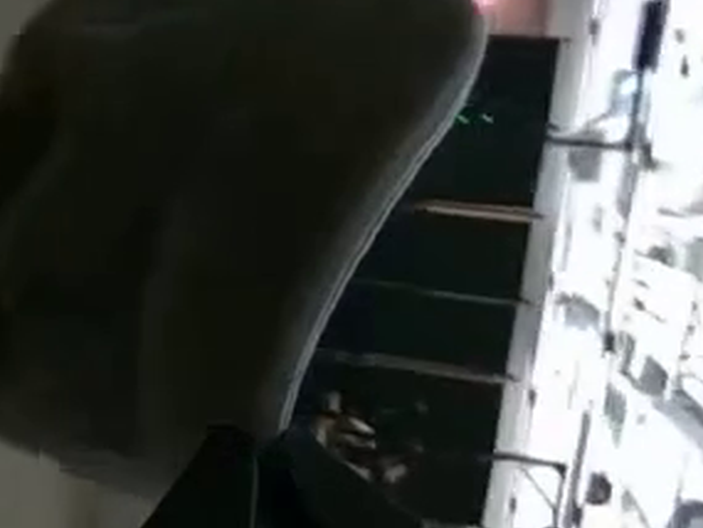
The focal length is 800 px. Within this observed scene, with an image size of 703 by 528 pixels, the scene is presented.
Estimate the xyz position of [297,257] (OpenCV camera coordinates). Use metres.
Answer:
(-0.008, -0.001, 0.115)

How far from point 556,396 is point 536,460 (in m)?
0.34

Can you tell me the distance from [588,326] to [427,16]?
4.27m

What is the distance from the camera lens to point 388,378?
4.31 meters

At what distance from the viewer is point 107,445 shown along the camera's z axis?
0.12m

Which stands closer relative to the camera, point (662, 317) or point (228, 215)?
point (228, 215)

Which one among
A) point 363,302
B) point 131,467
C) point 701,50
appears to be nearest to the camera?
point 131,467

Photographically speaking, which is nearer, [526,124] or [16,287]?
[16,287]

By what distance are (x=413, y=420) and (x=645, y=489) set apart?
109.9cm

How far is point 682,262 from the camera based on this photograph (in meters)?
4.08

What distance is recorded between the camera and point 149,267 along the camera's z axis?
0.410 feet

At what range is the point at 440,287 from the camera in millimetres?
4337

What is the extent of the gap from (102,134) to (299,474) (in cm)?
7.5

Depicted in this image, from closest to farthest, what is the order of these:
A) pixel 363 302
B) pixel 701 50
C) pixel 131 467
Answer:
pixel 131 467 < pixel 701 50 < pixel 363 302

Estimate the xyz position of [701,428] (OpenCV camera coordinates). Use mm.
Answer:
(1508, 733, 3818)

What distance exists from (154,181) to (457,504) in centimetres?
426.4

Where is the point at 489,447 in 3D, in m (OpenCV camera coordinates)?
(0.678, 0.935, 4.191)

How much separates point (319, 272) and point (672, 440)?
13.610 ft

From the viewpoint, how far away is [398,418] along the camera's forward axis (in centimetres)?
427.3

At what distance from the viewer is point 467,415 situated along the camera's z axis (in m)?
4.23

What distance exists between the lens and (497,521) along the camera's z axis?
4.13 meters

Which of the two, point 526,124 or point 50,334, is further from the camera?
point 526,124

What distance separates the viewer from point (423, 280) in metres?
4.35
